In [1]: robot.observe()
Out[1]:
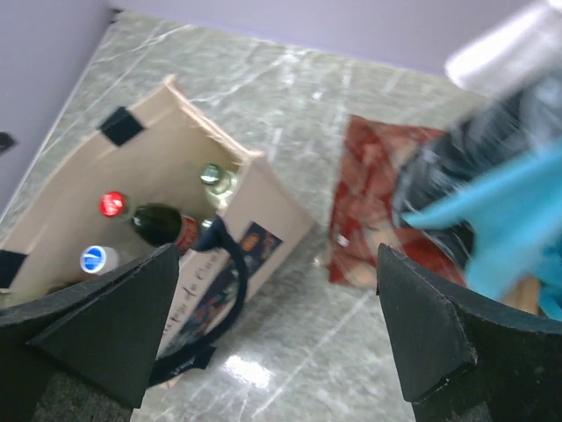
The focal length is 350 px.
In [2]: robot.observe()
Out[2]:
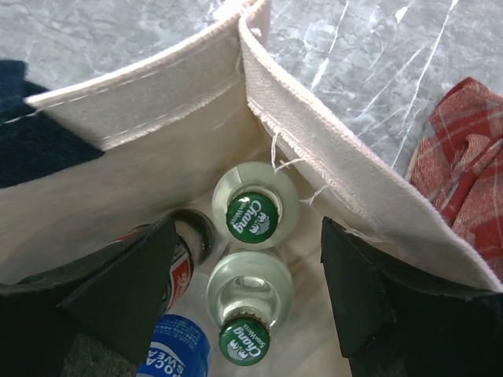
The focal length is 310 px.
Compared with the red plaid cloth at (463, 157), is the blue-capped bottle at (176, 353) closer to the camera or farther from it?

closer

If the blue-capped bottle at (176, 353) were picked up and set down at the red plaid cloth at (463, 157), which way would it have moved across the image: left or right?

right

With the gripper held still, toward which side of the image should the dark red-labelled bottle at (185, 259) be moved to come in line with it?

right

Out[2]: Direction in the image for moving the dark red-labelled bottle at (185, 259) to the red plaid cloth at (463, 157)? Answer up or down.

up

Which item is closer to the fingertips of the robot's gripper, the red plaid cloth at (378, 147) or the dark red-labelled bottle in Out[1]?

dark red-labelled bottle

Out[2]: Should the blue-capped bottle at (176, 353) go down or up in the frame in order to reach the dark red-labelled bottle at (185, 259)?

up

